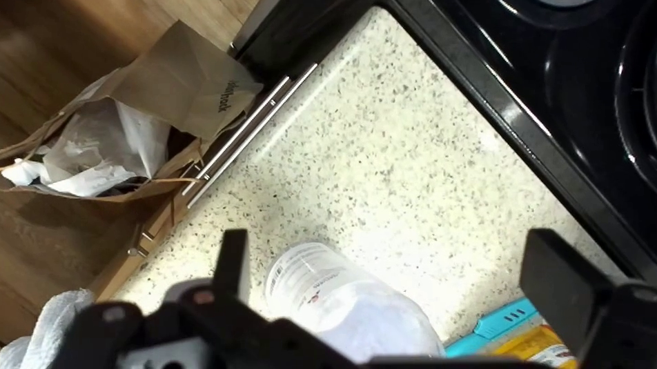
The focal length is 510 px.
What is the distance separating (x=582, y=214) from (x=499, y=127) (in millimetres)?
132

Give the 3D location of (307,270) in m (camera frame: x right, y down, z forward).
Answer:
(-0.016, 0.063, 0.367)

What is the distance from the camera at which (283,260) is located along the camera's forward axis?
42.0 centimetres

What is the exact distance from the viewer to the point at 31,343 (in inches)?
19.30

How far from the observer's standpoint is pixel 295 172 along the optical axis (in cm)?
45.5

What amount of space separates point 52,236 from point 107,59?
43.8 cm

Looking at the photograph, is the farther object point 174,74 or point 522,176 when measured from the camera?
point 174,74

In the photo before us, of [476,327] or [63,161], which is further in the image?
[63,161]

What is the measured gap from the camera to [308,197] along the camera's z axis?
1.514 feet

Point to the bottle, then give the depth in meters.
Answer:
(334,290), 0.318 meters

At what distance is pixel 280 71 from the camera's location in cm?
90.3

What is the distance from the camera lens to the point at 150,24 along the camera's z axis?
3.898 ft

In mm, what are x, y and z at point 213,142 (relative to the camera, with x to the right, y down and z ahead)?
(-167, -61, 724)

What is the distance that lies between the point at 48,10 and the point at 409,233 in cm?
104.4

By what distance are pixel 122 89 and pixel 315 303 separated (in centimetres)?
50.5

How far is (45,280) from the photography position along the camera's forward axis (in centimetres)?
116.5

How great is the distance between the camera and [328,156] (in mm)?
464

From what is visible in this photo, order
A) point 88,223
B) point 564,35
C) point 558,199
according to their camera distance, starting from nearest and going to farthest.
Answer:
1. point 564,35
2. point 558,199
3. point 88,223
